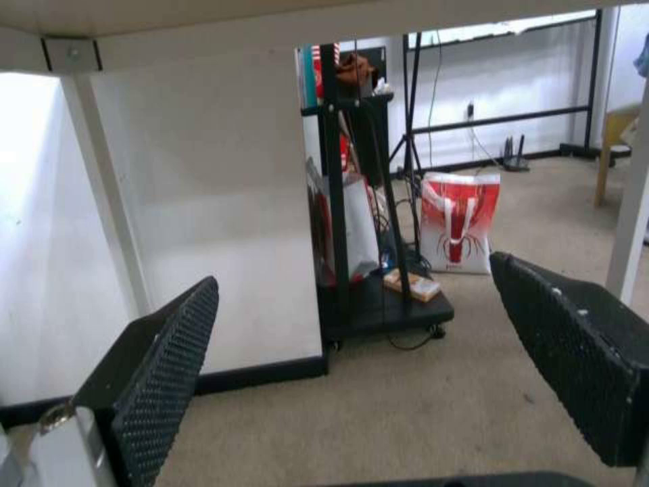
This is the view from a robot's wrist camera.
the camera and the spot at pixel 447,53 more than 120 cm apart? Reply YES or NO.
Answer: YES
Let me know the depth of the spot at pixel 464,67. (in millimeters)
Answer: Looks like 2726 mm.
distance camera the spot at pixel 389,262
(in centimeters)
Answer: That's 129.9 cm.
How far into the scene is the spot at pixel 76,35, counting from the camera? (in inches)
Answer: Maybe 22.1 in.
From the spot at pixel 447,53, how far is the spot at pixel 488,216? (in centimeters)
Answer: About 184.1 cm.
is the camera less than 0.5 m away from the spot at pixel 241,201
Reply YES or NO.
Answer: NO
